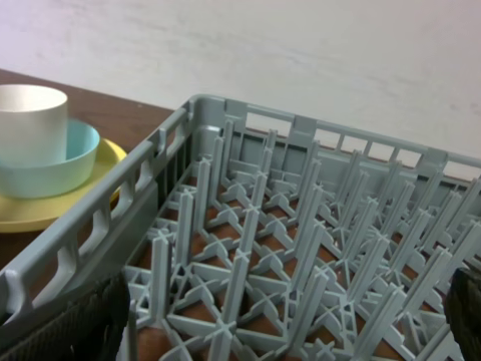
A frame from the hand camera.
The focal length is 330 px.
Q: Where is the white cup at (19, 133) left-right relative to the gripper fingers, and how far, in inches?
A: 9.9 in left
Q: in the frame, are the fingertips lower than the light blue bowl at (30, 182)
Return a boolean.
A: True
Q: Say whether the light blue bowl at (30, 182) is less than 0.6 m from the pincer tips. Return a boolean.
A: True
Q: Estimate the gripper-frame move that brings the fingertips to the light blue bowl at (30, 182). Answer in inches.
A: 9.4 in left, then 2.3 in down, then 7.9 in forward
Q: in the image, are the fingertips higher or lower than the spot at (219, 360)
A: Higher
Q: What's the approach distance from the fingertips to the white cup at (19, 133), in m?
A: About 0.222 m
